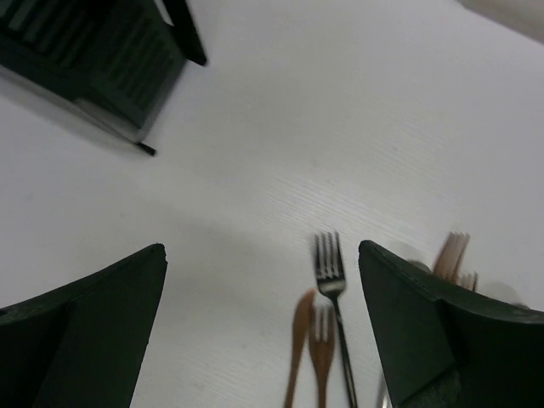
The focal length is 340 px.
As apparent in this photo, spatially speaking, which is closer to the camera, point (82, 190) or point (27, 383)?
point (27, 383)

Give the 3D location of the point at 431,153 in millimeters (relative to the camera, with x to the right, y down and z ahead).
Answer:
(151, -51, 319)

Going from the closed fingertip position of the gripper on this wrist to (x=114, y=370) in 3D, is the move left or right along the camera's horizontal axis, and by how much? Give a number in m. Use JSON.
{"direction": "left", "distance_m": 0.043}

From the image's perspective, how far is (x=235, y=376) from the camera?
29.9 centimetres

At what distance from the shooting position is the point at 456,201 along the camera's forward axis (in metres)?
0.315

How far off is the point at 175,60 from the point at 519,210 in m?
0.344

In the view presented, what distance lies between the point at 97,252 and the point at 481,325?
316 millimetres

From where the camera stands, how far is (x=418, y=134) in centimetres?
32.0

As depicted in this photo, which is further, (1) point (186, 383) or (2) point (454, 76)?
(2) point (454, 76)

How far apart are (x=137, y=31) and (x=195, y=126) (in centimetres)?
11.3

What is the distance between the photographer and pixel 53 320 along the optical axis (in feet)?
0.240

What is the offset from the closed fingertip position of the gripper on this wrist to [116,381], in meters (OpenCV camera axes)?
(-0.043, 0.034, -0.048)

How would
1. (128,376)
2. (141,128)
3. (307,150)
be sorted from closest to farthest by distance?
(128,376)
(141,128)
(307,150)

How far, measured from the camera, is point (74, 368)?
0.081 m

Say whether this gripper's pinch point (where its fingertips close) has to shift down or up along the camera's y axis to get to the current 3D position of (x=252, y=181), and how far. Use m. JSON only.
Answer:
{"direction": "up", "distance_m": 0.042}

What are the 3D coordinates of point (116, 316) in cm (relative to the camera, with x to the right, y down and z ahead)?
(-4.8, 3.4, 10.2)

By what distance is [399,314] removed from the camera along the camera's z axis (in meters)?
0.101

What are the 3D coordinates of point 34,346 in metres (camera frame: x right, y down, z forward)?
(-0.049, 0.029, 0.068)

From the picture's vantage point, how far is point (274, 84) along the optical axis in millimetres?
322

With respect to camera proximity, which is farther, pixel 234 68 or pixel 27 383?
pixel 234 68

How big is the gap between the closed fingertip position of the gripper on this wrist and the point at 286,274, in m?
0.164

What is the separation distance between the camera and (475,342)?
63 millimetres

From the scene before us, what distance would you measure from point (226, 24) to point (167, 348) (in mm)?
311

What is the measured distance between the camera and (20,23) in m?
0.222

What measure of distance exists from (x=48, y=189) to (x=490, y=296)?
42.3 centimetres

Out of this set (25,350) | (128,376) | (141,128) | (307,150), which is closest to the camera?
(25,350)

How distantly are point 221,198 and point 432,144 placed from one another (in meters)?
0.207
